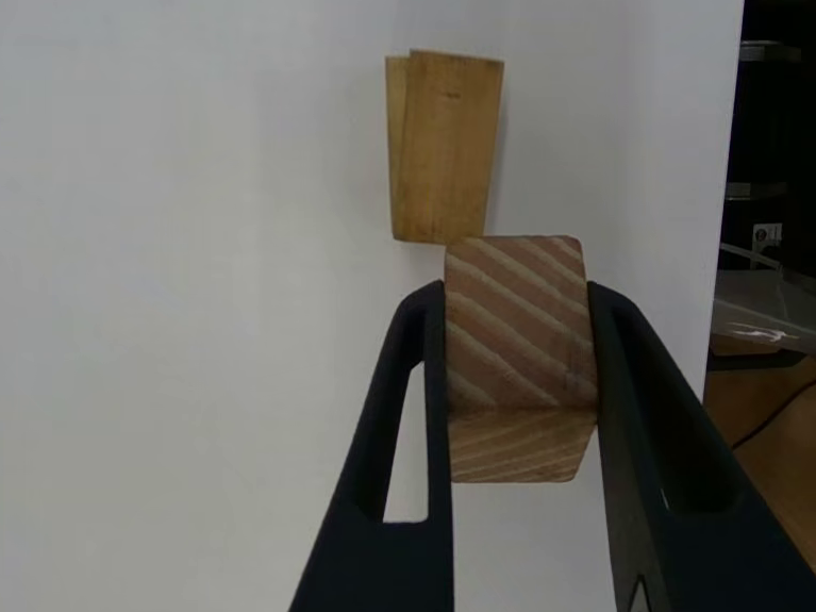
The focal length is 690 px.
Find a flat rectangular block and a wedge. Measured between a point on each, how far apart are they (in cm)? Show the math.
Flat rectangular block: pixel (440, 145), depth ≈ 22.6 cm
Wedge: pixel (518, 360), depth ≈ 11.1 cm
Difference in the image plane ≈ 6.9 cm
Depth difference = 22.6 − 11.1 = 11.5 cm
Straight-line distance = √(difference in the image plane² + depth difference²) = √(6.9² + 11.5²) = 13.4 cm
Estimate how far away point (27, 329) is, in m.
0.259
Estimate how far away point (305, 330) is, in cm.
27.2
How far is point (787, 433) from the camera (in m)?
1.102
